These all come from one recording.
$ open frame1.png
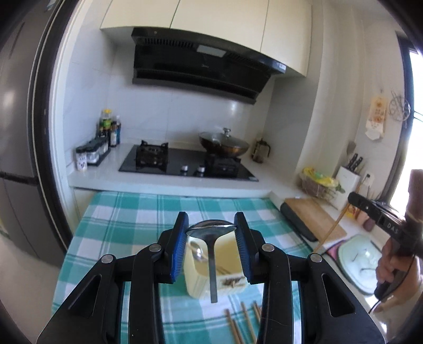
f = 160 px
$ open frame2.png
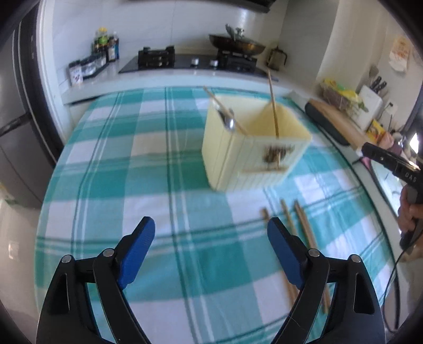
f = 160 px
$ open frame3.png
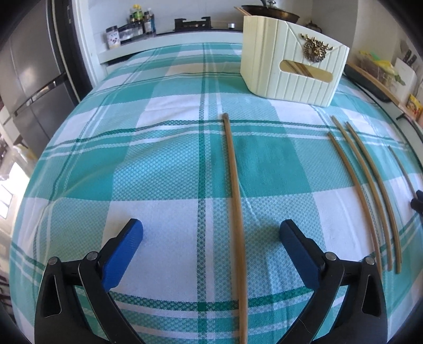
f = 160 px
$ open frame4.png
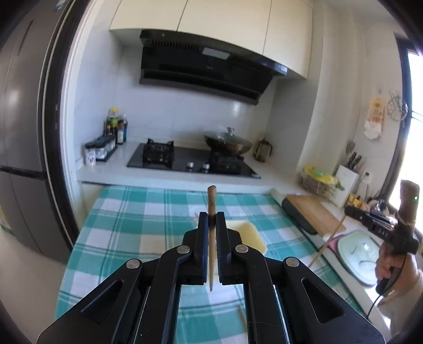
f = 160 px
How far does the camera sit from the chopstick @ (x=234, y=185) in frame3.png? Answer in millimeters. 128 mm or so.
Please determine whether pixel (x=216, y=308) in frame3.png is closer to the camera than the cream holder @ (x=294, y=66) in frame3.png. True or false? true
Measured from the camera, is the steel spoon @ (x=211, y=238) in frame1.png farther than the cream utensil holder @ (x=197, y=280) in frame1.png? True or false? false
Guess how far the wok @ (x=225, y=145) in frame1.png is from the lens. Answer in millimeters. Roughly 854 mm.
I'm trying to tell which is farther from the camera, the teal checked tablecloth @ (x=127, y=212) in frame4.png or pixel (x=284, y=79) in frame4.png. Pixel (x=284, y=79) in frame4.png is deeper.
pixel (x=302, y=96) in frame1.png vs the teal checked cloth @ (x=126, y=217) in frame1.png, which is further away Pixel (x=302, y=96) in frame1.png.
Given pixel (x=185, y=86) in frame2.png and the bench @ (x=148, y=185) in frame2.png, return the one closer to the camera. The bench @ (x=148, y=185) in frame2.png is closer.
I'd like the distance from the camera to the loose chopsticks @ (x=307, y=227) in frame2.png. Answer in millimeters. The depth is 258 mm.
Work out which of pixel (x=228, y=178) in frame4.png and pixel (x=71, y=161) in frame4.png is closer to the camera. Pretty sure it's pixel (x=71, y=161) in frame4.png.
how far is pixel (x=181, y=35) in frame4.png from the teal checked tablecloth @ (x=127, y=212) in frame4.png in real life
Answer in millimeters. Estimated: 867 mm.
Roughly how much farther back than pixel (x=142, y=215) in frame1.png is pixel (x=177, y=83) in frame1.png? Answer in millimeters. Something like 367 mm.
